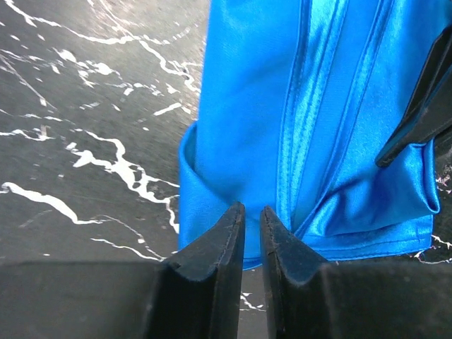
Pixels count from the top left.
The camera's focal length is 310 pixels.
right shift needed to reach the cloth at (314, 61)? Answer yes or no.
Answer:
yes
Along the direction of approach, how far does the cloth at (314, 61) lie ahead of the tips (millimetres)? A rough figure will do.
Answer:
approx. 86 mm
